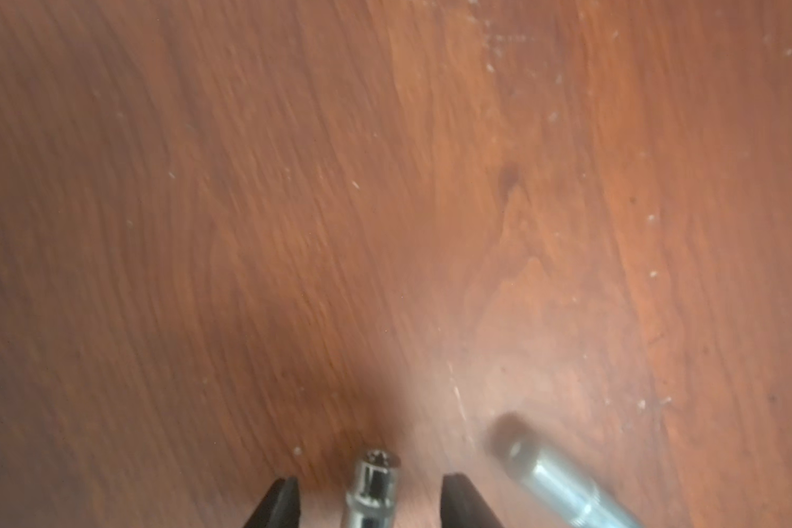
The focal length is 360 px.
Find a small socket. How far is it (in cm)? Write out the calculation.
Location: (368, 516)
Endpoints: (345, 499), (395, 506)
Size in the image = √((395 − 345)² + (506 − 499)²) = 50 px
True size ≈ 1.6 cm
Distance from the camera = focal length × true size ÷ size in the image = 360 × 1.6 ÷ 50 = 11.5 cm
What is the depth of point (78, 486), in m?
0.116
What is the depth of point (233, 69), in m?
0.112
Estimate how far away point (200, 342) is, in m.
0.116
